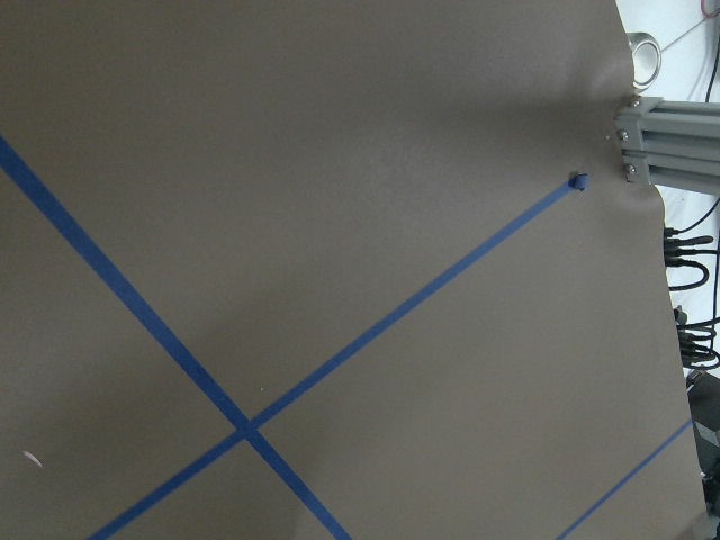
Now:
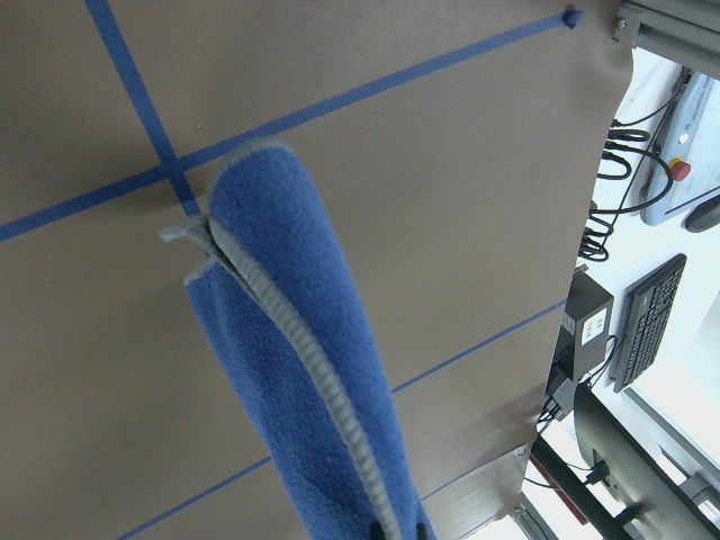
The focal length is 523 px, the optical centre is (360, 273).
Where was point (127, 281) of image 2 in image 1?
out of view
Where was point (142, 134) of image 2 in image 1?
[215, 411]
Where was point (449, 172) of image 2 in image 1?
[509, 346]
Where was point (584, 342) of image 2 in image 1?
out of view
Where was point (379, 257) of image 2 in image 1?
[465, 443]
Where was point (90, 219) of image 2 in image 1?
[185, 495]
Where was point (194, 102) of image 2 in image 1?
[253, 372]
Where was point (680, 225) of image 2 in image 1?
out of view
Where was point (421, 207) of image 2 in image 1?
[492, 385]
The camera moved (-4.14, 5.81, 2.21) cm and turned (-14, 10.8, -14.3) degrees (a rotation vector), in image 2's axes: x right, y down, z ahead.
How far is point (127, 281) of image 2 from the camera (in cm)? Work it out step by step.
Same point in image 1: out of view, so can't triangulate
Estimated depth: about 37.5 cm
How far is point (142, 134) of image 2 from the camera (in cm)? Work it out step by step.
Same point in image 1: (215, 411)
Lens distortion: small
Corrected for the turn = (215, 411) rotated by (14, -10.8, 14.3) degrees = (92, 232)
Disparity in y = 232 - 134 = 98 px
Pixels from centre = 232 - 273 = -41 px
Depth = (focal length * move down - pixels from centre * move ahead) / disparity = (523 * 5.81 - (-41) * 2.21) / 98 = (3038.63 - (-90.61)) / 98 = 3129.24 / 98 = 31.9 cm
